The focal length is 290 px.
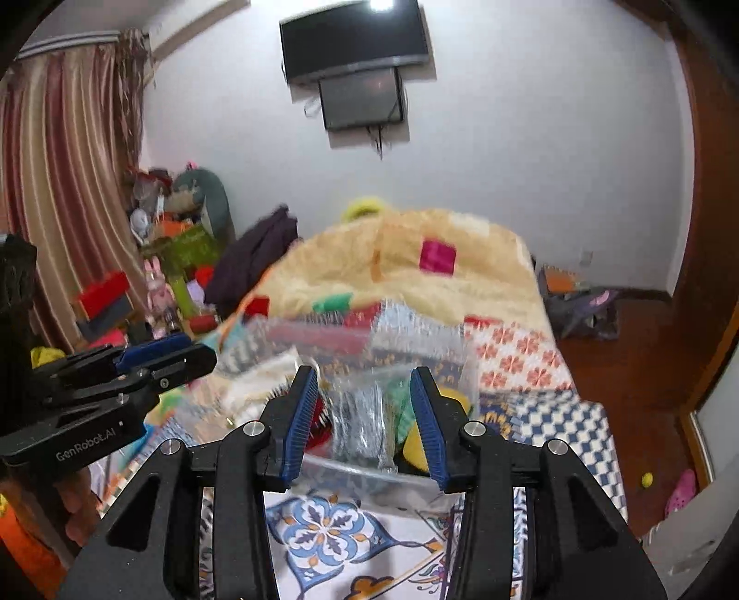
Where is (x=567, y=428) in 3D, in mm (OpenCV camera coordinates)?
(229, 136, 235)

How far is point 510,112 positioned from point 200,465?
155.6cm

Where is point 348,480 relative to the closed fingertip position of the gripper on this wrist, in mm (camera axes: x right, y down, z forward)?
(-10, 90, 51)

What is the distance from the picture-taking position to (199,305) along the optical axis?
99.6cm

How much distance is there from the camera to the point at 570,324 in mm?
1058

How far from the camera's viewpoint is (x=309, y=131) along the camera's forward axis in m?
1.299

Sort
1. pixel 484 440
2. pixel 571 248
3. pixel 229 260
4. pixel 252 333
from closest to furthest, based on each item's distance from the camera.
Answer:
pixel 484 440 < pixel 252 333 < pixel 229 260 < pixel 571 248

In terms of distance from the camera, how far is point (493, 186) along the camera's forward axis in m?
1.237

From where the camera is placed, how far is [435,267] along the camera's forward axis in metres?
0.646

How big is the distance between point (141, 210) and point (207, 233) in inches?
25.37

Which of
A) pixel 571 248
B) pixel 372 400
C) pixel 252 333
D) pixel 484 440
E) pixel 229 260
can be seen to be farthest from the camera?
pixel 571 248

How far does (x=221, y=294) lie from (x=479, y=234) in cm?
76.6

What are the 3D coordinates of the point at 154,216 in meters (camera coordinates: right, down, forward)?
(-1.326, -0.574, 1.417)

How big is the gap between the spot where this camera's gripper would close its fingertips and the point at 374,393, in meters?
0.089

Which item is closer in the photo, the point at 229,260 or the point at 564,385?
the point at 564,385

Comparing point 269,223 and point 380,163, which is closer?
point 269,223

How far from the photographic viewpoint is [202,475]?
0.202 ft

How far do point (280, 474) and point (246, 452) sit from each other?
11mm

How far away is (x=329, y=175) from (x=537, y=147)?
1.106 meters

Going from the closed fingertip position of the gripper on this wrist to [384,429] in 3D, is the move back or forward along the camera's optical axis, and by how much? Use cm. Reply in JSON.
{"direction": "forward", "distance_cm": 5.9}

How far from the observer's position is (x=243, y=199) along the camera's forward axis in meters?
1.598

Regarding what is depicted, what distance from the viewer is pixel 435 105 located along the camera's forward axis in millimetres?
1093

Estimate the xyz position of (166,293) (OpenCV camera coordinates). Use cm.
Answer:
(-79.7, -5.2, 96.9)

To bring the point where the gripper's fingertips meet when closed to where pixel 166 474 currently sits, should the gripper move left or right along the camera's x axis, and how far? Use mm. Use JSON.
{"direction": "left", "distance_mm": 53}

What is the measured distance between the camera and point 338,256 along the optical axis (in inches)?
28.64

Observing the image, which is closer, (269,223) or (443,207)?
(269,223)

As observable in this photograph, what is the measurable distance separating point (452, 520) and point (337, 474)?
111 millimetres
